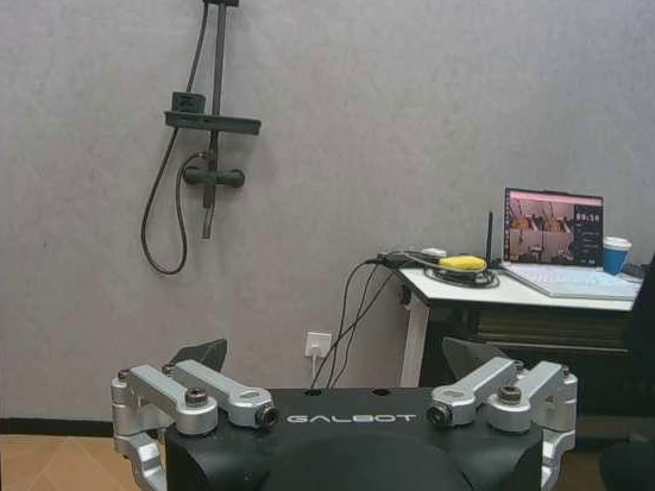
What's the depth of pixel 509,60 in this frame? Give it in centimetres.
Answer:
134.4 centimetres
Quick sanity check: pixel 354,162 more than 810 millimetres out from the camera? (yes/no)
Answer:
Yes
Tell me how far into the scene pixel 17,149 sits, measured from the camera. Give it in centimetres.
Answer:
119.0 centimetres
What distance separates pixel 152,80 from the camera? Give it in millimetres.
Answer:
1210 millimetres
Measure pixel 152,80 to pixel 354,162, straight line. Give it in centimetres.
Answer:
64.8 centimetres
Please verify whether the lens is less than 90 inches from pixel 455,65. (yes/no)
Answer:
Yes
